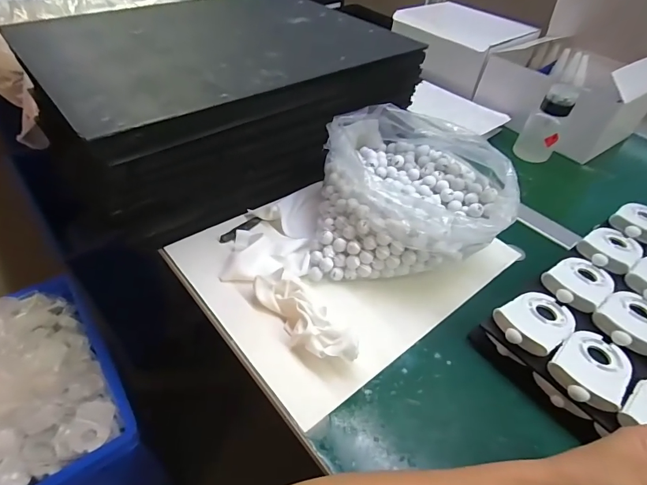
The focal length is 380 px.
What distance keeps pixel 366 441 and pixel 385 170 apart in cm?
34.1

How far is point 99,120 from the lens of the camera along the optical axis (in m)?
0.353

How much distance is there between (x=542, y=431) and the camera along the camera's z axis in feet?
1.187

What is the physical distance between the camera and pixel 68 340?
0.678 meters

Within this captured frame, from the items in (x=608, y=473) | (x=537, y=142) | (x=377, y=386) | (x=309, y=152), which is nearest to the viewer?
(x=608, y=473)

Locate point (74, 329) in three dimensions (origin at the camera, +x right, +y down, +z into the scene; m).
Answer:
(-0.499, 0.174, 0.714)

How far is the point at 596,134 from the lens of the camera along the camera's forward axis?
711 mm

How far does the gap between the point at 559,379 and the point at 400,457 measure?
0.165m

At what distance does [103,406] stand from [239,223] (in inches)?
15.81

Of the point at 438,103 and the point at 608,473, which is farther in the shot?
the point at 438,103

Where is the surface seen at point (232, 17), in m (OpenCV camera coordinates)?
(-0.149, -0.361, 0.623)

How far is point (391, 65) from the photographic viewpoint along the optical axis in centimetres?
55.3

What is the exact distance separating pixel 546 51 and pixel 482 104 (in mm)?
201

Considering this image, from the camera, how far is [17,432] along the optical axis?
0.543 meters

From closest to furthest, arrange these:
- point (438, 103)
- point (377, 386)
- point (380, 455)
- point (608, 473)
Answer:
1. point (608, 473)
2. point (380, 455)
3. point (377, 386)
4. point (438, 103)

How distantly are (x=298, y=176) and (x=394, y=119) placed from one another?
0.152 m

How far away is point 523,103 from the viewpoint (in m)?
0.781

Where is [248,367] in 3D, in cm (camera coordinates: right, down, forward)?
(-7.8, 12.8, 37.7)

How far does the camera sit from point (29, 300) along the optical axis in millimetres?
697

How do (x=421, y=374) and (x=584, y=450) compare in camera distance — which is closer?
(x=584, y=450)

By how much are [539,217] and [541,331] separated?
272mm

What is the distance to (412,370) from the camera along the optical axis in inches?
15.32
